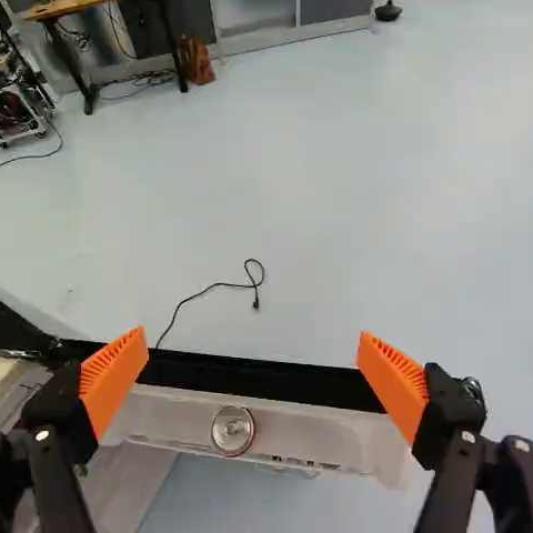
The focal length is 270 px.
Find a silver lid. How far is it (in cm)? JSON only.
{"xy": [233, 422], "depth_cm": 31.8}
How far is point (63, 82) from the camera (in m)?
2.647
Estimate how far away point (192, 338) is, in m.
1.174
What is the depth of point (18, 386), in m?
0.308
